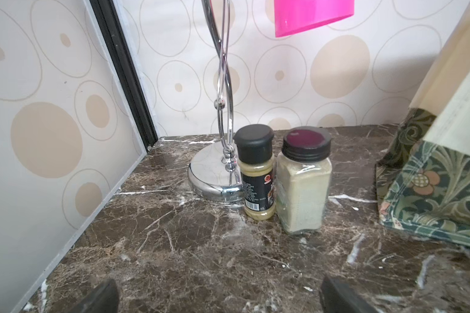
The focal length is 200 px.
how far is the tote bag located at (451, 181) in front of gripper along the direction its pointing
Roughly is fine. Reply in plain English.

Ignoring sideways offset, the tote bag located at (451, 181) is ahead of the fingertips along the tool axis by 4 inches.

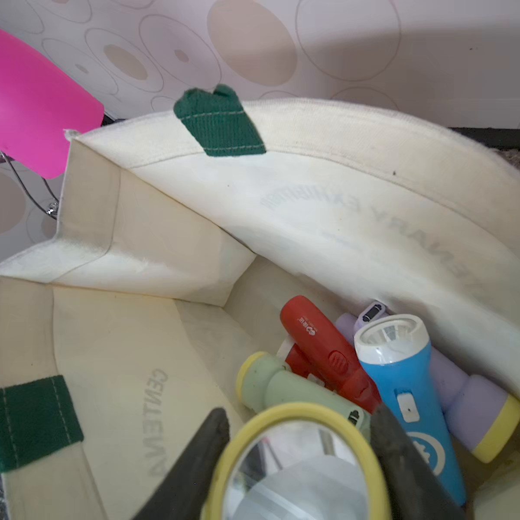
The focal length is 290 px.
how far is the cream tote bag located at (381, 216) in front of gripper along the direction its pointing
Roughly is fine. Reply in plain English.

Ignoring sideways offset, the cream tote bag located at (381, 216) is ahead of the fingertips along the tool axis by 3 inches.

